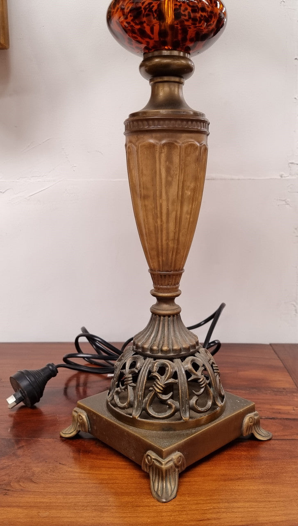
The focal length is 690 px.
Between the decorative cast foot at column 163, row 474 and the black power plug at column 30, row 385, the lens is nearest to the decorative cast foot.
The openwork scroll dome at column 166, row 390 lies at roughly 727 mm from the camera.
Straight-line distance, the black power plug at column 30, row 385 to the table lamp base at column 169, row 441: 214 mm.
